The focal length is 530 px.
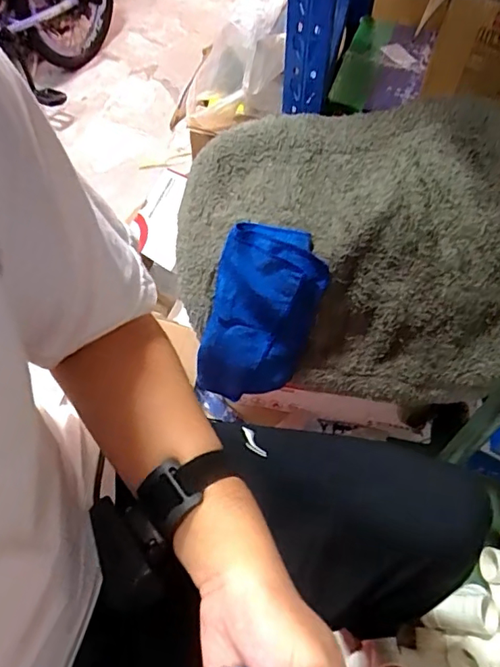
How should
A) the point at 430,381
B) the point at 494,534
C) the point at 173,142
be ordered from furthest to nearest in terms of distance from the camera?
the point at 173,142 → the point at 494,534 → the point at 430,381

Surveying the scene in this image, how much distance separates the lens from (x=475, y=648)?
2.603ft

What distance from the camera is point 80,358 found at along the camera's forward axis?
1.288 ft

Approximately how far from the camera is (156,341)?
0.38 m

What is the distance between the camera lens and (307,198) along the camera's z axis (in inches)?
31.41

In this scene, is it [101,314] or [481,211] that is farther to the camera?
[481,211]

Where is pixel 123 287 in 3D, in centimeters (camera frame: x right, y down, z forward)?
(-8.4, -3.1, 35.4)

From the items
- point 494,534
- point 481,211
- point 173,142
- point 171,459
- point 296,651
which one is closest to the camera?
point 296,651

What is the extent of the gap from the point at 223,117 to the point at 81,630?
1006 mm

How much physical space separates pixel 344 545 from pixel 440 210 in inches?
19.94

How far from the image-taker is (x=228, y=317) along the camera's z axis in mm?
818

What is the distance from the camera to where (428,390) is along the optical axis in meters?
0.83

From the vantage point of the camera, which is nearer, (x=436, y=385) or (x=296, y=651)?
(x=296, y=651)

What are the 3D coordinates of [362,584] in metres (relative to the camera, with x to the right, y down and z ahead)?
(0.090, 0.201, 0.427)

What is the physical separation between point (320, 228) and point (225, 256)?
0.15m

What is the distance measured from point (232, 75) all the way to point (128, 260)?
2.780ft

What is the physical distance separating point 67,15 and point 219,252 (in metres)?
1.13

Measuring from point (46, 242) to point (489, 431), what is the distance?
671 mm

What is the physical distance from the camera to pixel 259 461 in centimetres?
45.5

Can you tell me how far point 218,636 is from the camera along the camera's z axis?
0.29m

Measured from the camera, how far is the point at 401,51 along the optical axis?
42.41 inches

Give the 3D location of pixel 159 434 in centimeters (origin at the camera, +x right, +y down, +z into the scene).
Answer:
(-6.0, 6.7, 35.2)

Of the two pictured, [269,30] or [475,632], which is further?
[269,30]
